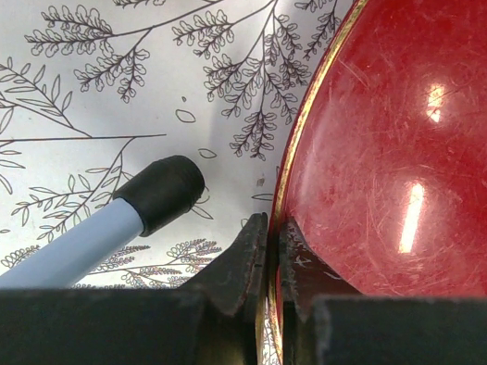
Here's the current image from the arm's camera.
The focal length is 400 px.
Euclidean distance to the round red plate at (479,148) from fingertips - 0.09 meters
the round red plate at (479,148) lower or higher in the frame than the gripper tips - higher
